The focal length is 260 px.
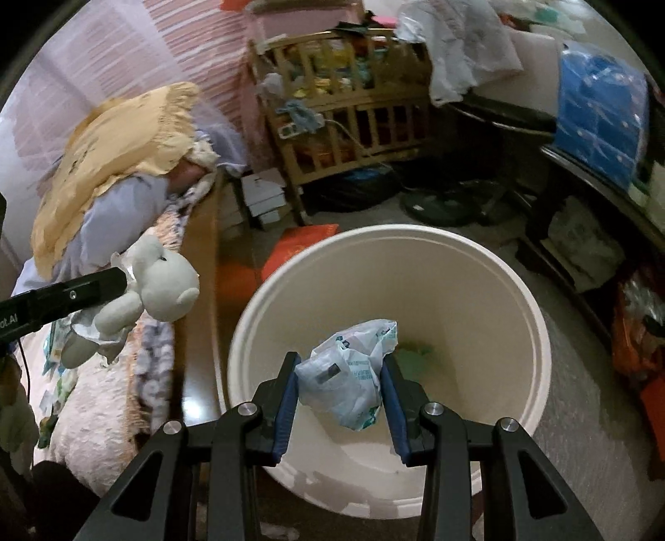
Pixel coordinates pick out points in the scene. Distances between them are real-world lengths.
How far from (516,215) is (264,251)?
1138 millimetres

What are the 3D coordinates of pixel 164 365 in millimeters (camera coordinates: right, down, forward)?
(-155, 65, 190)

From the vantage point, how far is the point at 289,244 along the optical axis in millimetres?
878

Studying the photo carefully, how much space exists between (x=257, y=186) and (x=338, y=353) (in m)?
1.179

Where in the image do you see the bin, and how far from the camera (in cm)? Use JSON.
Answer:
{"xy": [536, 333], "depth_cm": 15.4}

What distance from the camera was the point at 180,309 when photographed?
0.462 ft

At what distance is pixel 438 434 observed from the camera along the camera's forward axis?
6.4 centimetres

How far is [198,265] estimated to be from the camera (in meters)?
0.308

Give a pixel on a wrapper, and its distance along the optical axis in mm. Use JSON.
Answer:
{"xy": [347, 375], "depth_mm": 95}

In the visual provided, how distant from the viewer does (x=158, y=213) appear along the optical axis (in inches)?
16.40

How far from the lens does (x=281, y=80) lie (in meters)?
0.640

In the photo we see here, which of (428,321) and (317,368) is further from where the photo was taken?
(428,321)

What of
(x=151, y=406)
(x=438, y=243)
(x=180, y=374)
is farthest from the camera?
(x=438, y=243)

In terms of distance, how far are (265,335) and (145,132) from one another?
0.507 metres

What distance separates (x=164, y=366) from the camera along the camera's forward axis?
189 mm

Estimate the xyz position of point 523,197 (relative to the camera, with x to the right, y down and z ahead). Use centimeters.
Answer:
(82.6, -42.5, 84.2)

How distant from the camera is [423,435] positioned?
68mm

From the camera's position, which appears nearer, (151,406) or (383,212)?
(151,406)

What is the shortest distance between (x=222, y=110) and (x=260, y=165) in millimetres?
446
